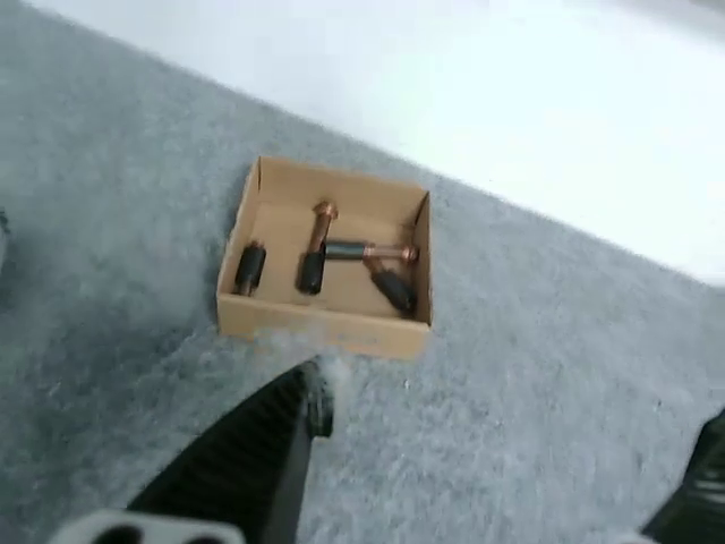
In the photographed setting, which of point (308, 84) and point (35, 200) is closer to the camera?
point (35, 200)

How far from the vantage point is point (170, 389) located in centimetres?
34.9

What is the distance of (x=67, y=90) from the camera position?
0.498 meters

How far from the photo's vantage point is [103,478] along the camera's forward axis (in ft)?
1.014

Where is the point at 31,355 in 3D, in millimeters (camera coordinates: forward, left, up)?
(345, 231, -56)

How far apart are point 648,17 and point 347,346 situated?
341 millimetres

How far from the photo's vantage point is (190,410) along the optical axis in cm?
34.2

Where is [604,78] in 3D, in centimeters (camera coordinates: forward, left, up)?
(43.5, -19.6, 16.4)

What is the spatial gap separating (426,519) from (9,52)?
58.3 cm

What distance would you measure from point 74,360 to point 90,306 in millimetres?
43

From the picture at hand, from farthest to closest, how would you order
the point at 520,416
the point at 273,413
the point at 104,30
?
the point at 104,30 → the point at 520,416 → the point at 273,413

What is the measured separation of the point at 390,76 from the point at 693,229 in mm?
335

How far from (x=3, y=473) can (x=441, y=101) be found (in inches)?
17.86

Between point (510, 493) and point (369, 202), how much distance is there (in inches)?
10.38

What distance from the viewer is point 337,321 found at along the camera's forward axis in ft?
1.237

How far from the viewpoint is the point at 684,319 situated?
478 mm

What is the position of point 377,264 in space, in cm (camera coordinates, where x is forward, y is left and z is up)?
(43.5, -0.4, 0.7)

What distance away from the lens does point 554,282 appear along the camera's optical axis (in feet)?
1.554

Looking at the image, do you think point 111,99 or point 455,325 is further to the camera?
point 111,99

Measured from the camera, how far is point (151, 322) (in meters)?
0.376

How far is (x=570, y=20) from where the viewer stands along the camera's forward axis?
41.2 centimetres

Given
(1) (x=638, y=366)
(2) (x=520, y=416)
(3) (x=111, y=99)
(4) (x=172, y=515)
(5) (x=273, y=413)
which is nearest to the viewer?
(4) (x=172, y=515)

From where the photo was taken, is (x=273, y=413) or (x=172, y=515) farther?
(x=273, y=413)
